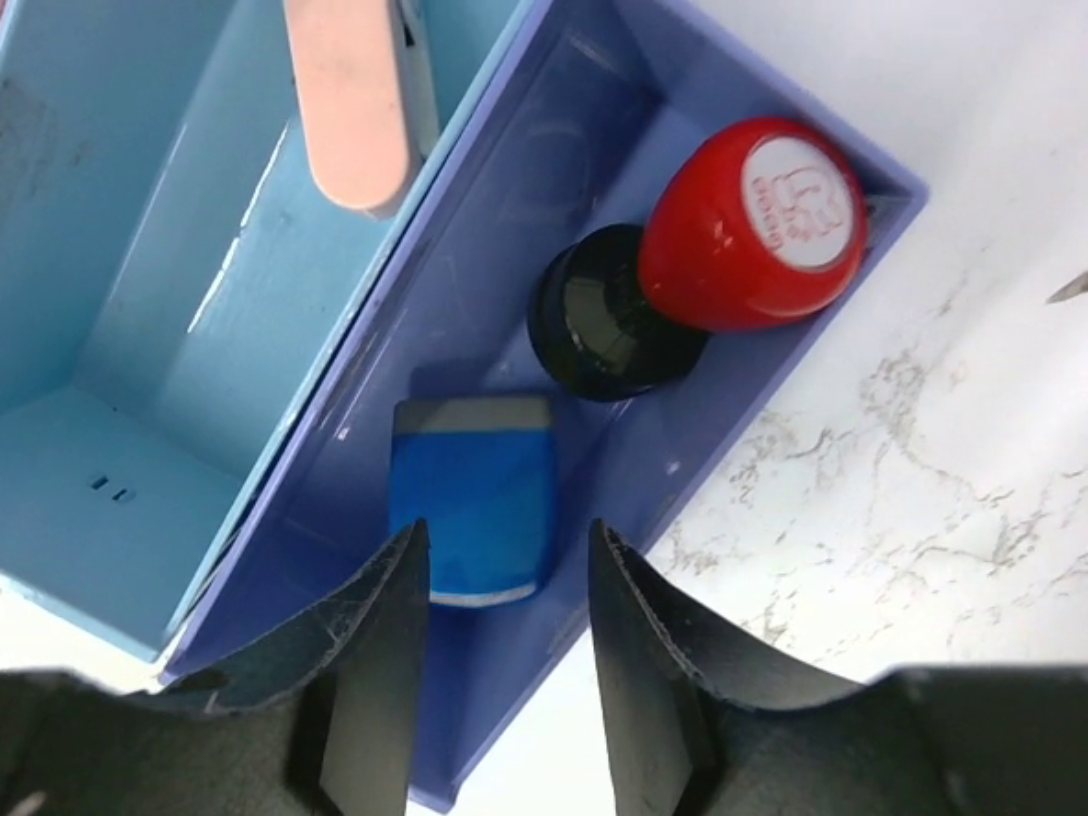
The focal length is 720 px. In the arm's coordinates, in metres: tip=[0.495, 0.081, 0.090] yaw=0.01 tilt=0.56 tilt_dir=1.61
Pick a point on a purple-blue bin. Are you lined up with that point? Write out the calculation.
Purple-blue bin: pixel (607, 90)
Going straight down, the gripper lands at: (511, 485)
Offset right in the image ≈ 0.025 m
Offset up in the image ≈ 0.095 m
Image right, in the arm's axes = (cos(yaw), sin(yaw)) = (cos(0.01), sin(0.01)) = (1.000, 0.010)
Image up, in the arm's axes = (-sin(yaw), cos(yaw)) = (-0.010, 1.000)
Move = offset right × image right + offset up × image up = 0.025 × (1.000, 0.010) + 0.095 × (-0.010, 1.000) = (0.024, 0.095) m
Target = tip + move = (0.495, 0.081) + (0.024, 0.095) = (0.519, 0.176) m
Length of the move = √(0.024² + 0.095²) = 0.098 m
Lined up (within 0.02 m)? 0.098 ≥ 0.02, so no
